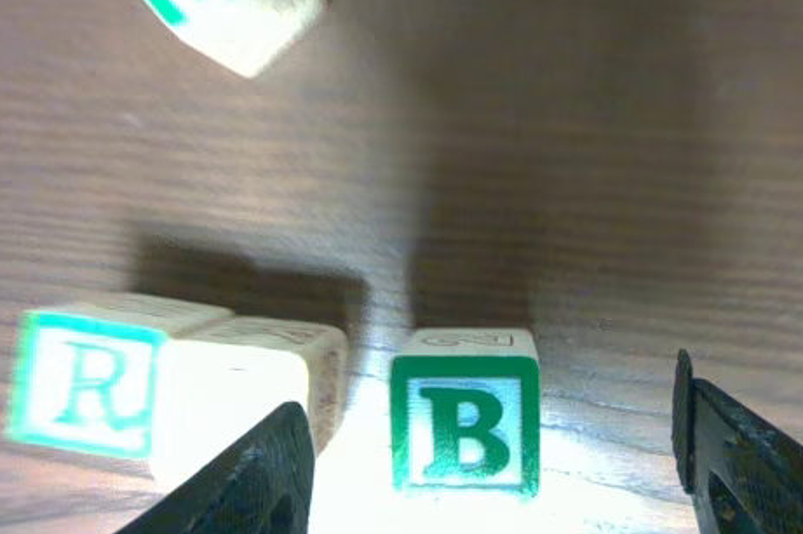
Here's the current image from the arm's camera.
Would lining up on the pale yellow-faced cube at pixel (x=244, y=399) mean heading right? no
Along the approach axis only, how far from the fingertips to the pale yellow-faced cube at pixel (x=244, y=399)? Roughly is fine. approx. 2 centimeters
